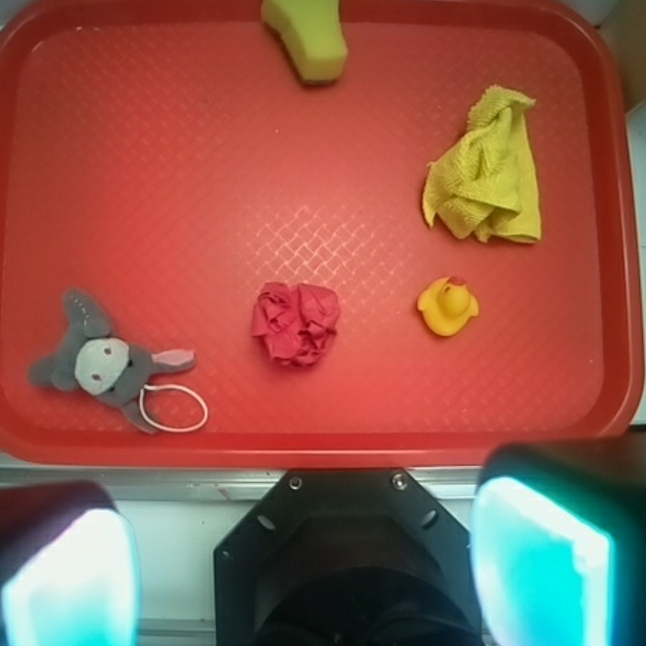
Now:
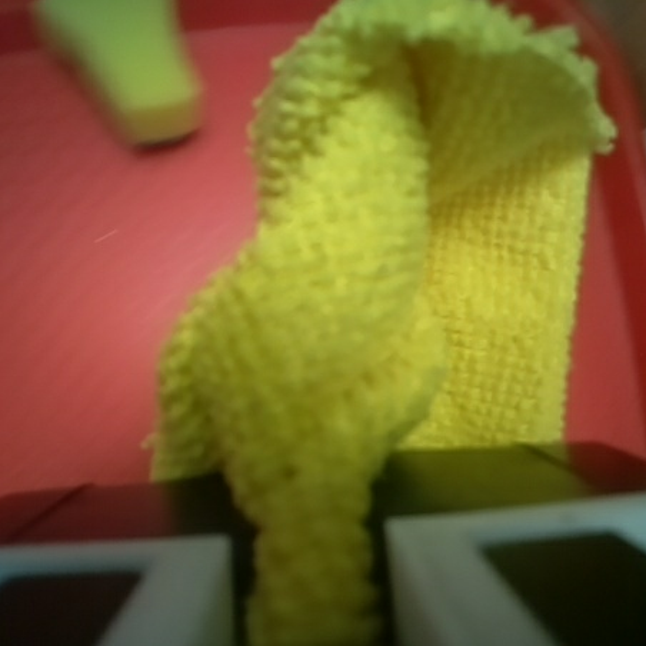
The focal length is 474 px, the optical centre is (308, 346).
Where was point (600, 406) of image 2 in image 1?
[570, 285]
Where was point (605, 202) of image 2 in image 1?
[591, 155]
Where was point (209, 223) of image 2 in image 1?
[338, 132]
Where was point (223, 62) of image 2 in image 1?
[361, 42]
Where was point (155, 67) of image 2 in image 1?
[325, 38]
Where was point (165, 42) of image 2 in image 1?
[332, 25]
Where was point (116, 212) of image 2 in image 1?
[286, 118]
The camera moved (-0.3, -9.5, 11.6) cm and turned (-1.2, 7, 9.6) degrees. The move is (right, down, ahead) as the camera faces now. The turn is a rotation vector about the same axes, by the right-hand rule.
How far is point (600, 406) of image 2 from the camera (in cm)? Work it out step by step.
Same point in image 1: (570, 285)
Lens distortion: too large to triangulate
Depth by eye ~ 19.4 cm
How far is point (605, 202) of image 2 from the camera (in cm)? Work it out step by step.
Same point in image 1: (591, 155)
Lens distortion: too large to triangulate
Depth by eye ~ 19.3 cm
